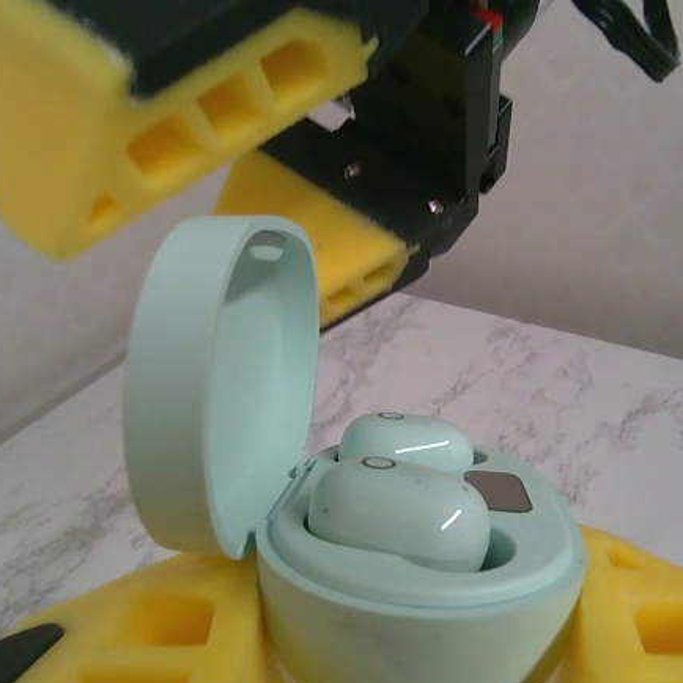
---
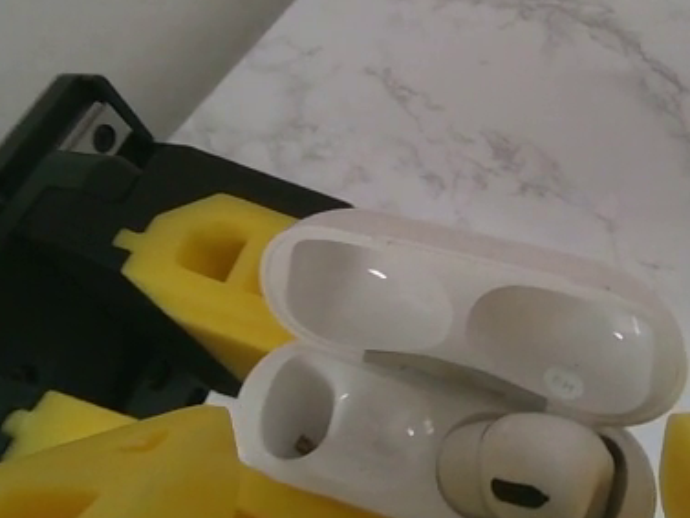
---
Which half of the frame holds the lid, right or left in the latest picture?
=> right
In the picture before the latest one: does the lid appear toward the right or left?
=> left
